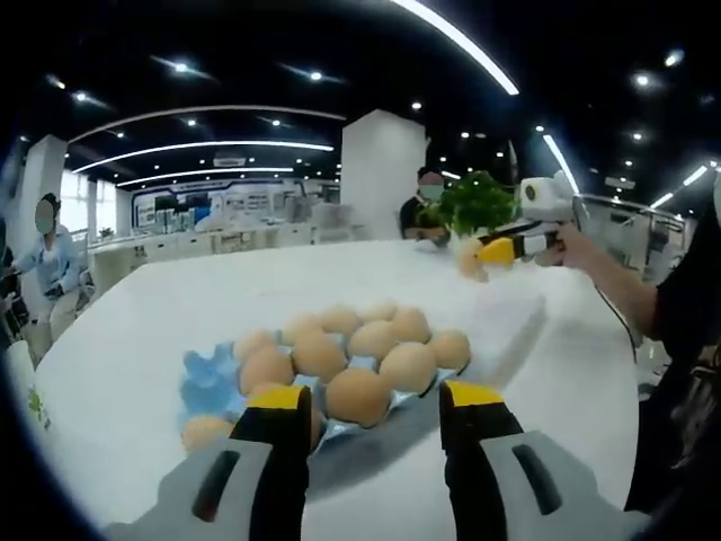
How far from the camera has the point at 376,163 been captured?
3.278 metres

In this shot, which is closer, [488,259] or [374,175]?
[488,259]

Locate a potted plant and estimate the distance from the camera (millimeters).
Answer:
[472,202], 741 millimeters

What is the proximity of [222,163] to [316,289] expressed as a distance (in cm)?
581.7

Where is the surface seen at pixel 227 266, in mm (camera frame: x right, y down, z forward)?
(-449, -27, 657)

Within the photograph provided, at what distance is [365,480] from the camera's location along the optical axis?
4.29 inches

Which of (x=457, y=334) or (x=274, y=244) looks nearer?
(x=457, y=334)

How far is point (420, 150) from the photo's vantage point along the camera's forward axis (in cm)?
358.9

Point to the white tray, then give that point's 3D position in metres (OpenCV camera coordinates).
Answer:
[514, 321], at (0.191, 0.062, 0.271)

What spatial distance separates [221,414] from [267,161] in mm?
5749

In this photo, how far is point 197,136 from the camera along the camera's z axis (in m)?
3.215

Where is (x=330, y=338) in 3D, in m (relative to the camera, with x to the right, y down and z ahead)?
(-0.032, 0.052, 0.191)

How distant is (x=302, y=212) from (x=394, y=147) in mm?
1747

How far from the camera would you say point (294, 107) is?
3.106 metres

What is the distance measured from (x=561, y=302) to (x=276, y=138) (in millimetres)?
5102

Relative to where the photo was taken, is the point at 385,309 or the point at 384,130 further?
the point at 384,130

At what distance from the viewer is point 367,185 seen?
3.502 meters

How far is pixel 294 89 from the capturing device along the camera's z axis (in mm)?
2638

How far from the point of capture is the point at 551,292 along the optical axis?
18.56 inches

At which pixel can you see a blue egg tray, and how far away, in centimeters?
(210, 372), 16.7 centimeters
